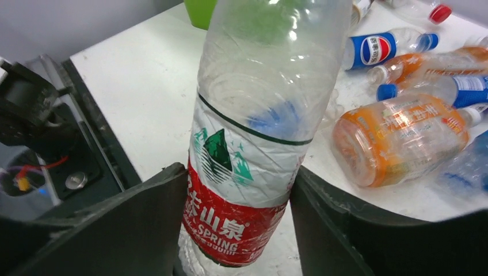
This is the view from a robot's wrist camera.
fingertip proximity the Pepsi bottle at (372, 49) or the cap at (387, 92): the cap
